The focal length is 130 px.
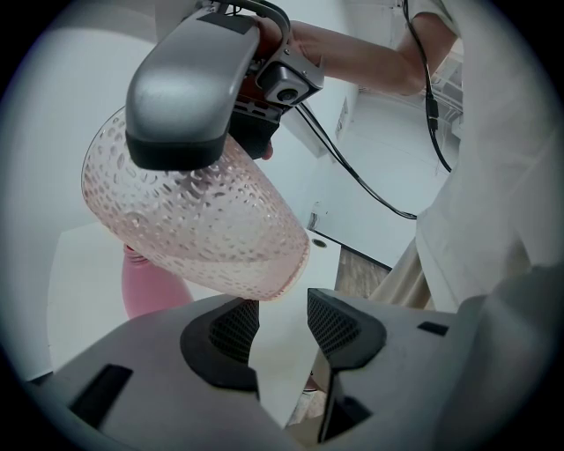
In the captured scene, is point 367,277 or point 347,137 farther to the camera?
point 347,137

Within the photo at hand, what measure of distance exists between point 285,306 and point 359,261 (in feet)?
7.682

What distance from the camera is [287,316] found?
0.215 m

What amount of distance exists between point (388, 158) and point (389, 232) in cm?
127.5

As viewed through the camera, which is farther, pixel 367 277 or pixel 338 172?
pixel 338 172

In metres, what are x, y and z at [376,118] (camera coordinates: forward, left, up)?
(1.690, -1.650, 1.917)

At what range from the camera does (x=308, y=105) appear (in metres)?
0.695

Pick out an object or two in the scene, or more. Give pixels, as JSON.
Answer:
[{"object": "pink narrow-necked container", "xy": [148, 286]}, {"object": "cup", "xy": [197, 220]}]

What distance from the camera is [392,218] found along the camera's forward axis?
74.82 inches

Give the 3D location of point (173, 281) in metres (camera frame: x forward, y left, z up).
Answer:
(0.097, 0.102, -0.051)

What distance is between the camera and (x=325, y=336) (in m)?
0.085

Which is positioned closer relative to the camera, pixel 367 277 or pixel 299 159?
pixel 299 159

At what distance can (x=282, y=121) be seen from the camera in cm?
80.5

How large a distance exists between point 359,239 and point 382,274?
28.59 inches

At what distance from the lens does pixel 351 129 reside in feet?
6.313

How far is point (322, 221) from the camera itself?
7.970 feet

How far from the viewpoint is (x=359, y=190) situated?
6.794 feet

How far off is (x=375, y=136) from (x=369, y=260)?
2.222 meters
